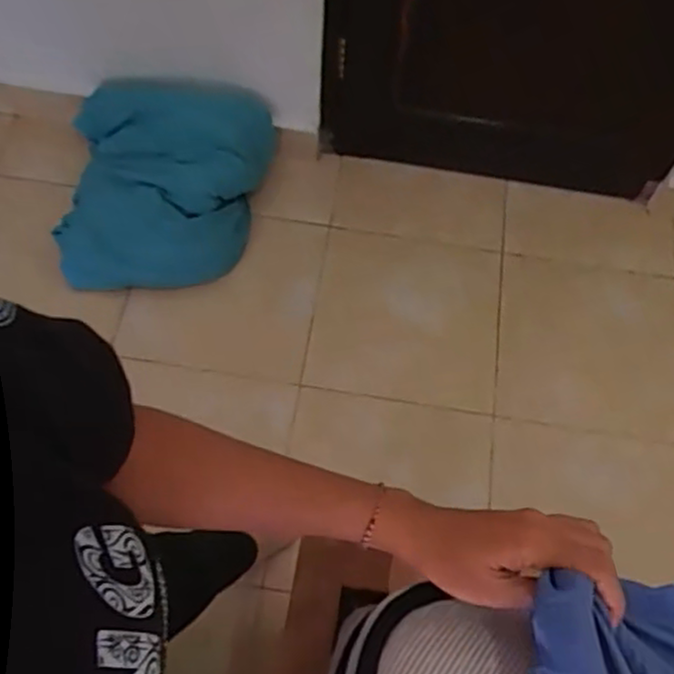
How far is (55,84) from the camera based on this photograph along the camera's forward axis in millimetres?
1614

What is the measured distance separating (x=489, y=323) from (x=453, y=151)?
1.360ft

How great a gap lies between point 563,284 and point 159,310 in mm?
847

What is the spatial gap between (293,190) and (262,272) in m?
0.196

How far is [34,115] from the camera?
166.9cm

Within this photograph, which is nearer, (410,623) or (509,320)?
(410,623)

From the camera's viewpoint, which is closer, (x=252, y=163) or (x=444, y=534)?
(x=444, y=534)

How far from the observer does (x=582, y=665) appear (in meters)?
0.393

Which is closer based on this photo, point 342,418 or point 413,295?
point 342,418

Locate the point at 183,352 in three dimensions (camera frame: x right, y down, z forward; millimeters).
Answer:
(-304, 32, 1405)

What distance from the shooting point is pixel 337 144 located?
63.50 inches

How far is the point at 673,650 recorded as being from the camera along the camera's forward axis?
18.01 inches

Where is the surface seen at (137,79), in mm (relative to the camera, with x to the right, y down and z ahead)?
(-427, -551, 1514)

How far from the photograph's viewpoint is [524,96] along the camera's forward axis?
4.765ft

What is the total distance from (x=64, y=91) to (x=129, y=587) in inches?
62.54

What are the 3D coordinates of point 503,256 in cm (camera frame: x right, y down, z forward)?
(35.3, -17.0, 149.7)

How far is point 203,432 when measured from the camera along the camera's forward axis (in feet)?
1.567

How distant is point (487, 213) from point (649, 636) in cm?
114.8

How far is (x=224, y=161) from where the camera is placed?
59.77 inches

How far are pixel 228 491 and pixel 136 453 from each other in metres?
0.065

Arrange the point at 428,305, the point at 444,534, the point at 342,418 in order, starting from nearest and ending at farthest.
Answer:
the point at 444,534 → the point at 342,418 → the point at 428,305

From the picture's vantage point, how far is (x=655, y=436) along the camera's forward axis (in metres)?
1.344

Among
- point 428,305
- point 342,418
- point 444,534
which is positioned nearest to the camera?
point 444,534
